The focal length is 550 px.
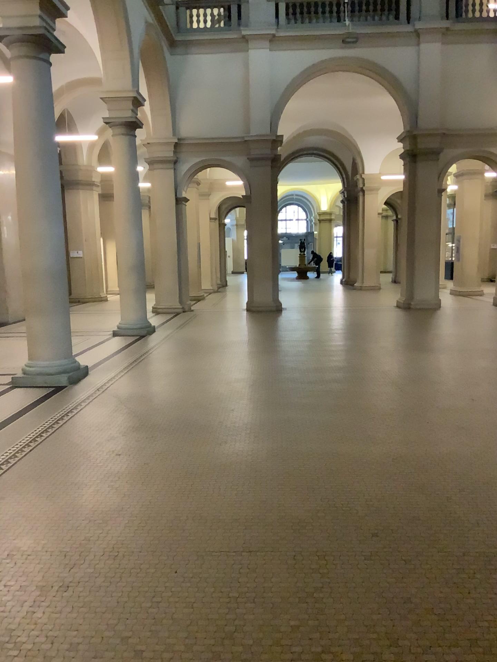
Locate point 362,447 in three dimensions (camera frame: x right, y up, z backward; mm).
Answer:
(924, -995, -4418)

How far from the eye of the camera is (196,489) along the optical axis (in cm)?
370

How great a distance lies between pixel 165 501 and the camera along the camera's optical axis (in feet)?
11.5

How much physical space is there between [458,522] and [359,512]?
555 millimetres

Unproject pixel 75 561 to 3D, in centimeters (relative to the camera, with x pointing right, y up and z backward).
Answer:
(-89, -123, -284)

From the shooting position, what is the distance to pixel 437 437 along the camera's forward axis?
4590mm

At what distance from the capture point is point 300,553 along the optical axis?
9.39ft

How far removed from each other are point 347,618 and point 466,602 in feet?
1.82

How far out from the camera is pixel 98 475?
3953 millimetres

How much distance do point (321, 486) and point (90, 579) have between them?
1.63 m

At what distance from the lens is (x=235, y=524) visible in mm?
3188

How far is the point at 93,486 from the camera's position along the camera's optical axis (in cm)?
377

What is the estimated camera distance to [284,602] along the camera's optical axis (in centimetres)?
246

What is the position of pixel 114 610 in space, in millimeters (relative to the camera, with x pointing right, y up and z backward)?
(-595, -1277, -2447)

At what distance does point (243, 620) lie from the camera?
235cm
